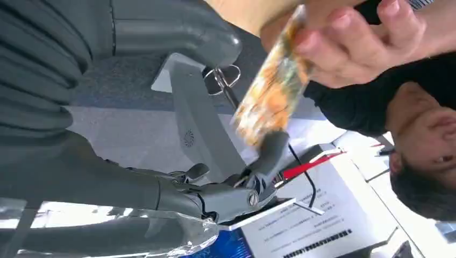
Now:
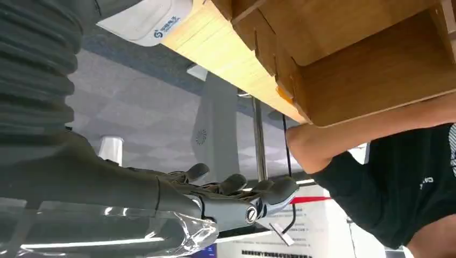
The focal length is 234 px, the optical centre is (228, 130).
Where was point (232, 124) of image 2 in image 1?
[214, 115]
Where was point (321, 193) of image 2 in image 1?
[331, 166]
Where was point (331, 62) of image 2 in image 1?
out of view
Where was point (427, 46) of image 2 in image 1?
out of view
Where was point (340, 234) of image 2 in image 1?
[367, 197]
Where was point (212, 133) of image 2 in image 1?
[197, 128]
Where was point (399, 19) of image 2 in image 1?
out of view
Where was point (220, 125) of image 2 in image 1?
[202, 120]
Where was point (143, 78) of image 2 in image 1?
[113, 114]
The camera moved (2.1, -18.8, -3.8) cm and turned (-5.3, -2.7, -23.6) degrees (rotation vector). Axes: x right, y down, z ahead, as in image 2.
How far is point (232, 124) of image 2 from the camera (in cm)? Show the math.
Same point in image 1: (214, 115)
Lens distortion: small
Without the rotation = (214, 115) rotated by (5.3, 2.7, 23.6) degrees = (236, 92)
Parallax in y = 92 - 124 = -32 px
Pixels from centre = 92 - 130 = -38 px
Depth = (focal length * move down - pixels from centre * move ahead) / parallax = (234 * (-18.8) - (-38) * (-3.8)) / (-32) = (-4399.2 - 144.4) / (-32) = -4543.6 / (-32) = 142.0 cm
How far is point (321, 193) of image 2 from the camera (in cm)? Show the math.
Same point in image 1: (331, 166)
Lens distortion: small
Without the rotation = (331, 166) rotated by (5.3, 2.7, 23.6) degrees = (323, 186)
Parallax in y = 186 - 193 = -7 px, too small to triangulate
Estimated depth ~ 506.3 cm
